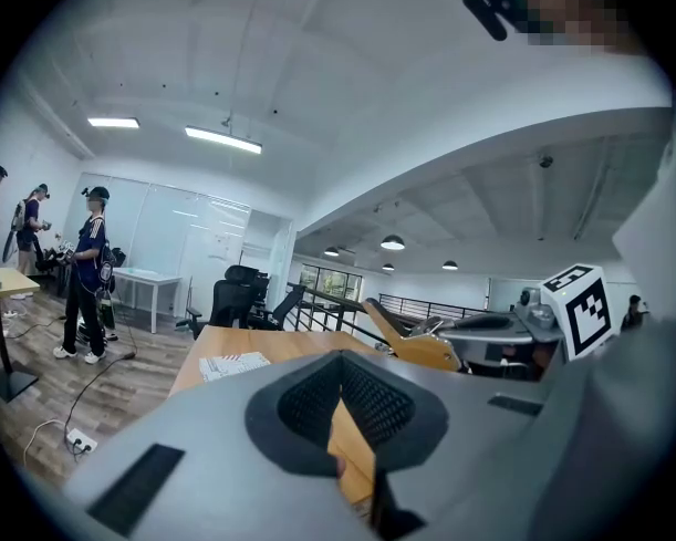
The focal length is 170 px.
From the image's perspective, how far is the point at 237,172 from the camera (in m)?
2.775

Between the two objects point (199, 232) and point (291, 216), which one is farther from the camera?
point (291, 216)

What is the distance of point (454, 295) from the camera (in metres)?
5.080

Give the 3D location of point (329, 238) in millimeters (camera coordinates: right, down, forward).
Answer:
(-306, -1113, 5703)

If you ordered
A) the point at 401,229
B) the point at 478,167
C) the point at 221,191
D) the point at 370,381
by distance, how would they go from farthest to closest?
1. the point at 401,229
2. the point at 221,191
3. the point at 478,167
4. the point at 370,381

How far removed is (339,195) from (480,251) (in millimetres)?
5337

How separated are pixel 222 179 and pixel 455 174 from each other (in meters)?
4.446

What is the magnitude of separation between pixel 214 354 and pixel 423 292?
21.403 feet

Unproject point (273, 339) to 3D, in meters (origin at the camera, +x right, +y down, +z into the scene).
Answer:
(-0.370, 0.400, 0.895)

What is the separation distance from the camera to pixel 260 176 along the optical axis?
3015mm

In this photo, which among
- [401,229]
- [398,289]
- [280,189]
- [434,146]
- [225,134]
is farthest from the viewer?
[398,289]

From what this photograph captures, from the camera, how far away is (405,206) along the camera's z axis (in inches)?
146.17

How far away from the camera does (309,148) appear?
257.7 cm

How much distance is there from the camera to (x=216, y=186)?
259.3 cm

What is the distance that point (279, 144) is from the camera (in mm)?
2485

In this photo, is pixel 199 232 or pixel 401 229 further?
pixel 401 229

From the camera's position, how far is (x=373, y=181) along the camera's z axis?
161.4cm

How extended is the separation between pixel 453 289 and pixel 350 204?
516.0 cm

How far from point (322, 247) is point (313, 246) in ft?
1.024

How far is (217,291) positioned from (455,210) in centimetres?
482.5

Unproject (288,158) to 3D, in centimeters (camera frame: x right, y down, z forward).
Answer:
(-96.7, -218.7, 282.0)

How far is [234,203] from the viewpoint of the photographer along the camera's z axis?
2825 mm

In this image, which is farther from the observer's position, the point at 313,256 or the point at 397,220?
the point at 313,256
